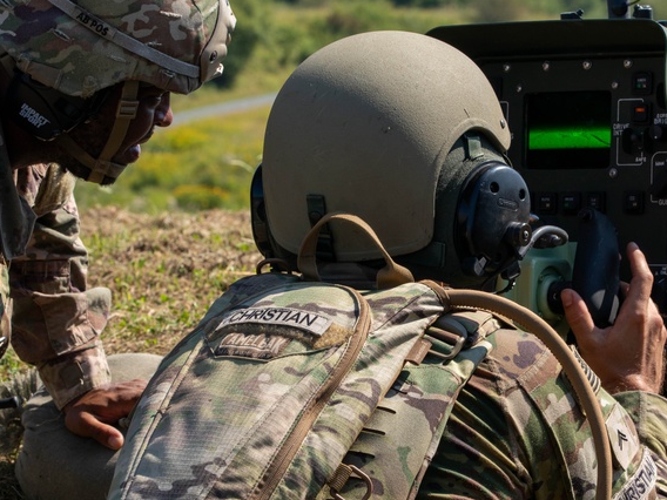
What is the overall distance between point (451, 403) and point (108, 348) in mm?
3799

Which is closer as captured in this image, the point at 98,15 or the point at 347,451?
the point at 347,451

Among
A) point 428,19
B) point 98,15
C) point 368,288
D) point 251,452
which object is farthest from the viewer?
point 428,19

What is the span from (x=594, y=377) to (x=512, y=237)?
0.36 meters

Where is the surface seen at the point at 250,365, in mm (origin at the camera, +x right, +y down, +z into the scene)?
(-161, 224, 2346)

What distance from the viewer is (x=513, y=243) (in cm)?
273

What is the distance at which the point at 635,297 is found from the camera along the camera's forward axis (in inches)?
119

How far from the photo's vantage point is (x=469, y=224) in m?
2.71

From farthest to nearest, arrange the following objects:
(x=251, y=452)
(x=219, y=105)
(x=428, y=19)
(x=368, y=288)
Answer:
(x=428, y=19) → (x=219, y=105) → (x=368, y=288) → (x=251, y=452)

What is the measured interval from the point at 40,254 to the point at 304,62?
1947 millimetres

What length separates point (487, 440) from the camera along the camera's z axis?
2.45 meters

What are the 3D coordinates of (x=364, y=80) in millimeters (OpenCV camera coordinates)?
(71, -389, 2741)

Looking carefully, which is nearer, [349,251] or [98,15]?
[349,251]

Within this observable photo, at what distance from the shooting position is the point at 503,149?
2.97m

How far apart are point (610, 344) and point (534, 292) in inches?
29.8

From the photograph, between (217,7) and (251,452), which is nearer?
(251,452)

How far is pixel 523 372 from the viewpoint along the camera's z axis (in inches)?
98.4

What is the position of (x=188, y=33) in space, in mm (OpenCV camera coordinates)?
(-411, -614, 3386)

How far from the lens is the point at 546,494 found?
2.52 metres

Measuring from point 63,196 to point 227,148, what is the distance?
3111 centimetres

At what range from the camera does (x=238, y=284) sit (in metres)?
2.70

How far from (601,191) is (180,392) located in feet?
7.33

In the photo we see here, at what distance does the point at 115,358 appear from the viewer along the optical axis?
201 inches
